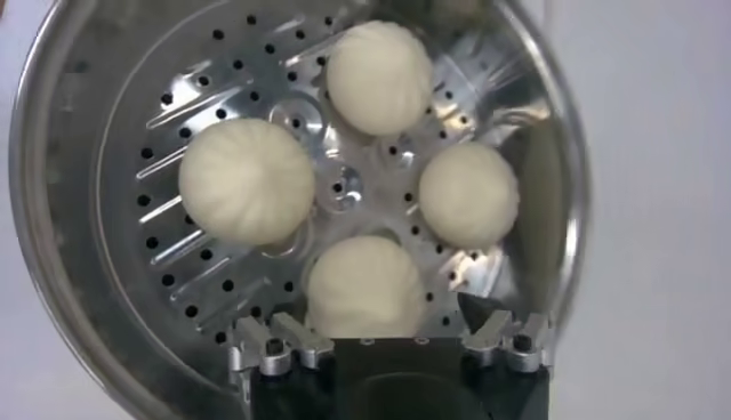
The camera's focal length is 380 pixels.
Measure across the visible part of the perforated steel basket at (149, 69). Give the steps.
True size ≈ 28.7 cm
Edges: (14, 209), (586, 209)
Size in pixels = 586 - 14 = 572 px
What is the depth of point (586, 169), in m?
0.24
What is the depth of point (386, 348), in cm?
16.0
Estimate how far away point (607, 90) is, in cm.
42.0
